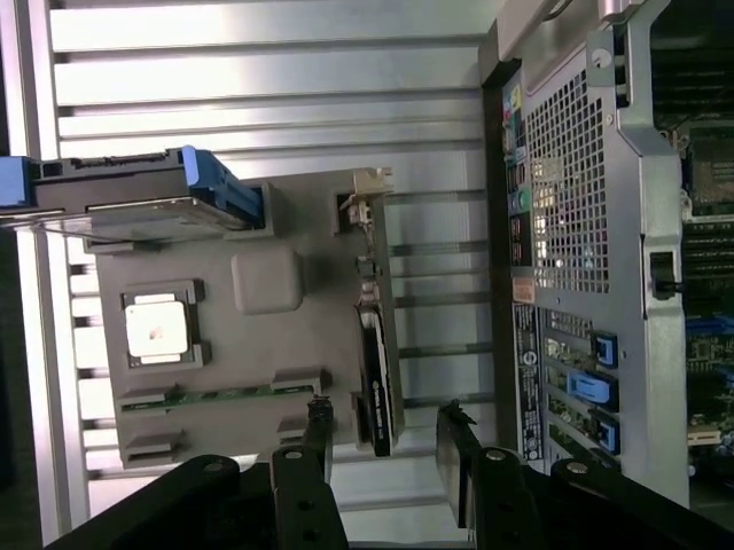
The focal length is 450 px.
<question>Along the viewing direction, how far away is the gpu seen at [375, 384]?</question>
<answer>10.6 inches</answer>
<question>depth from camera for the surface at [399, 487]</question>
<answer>14.0 inches</answer>
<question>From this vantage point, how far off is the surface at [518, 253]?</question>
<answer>12.5 inches</answer>
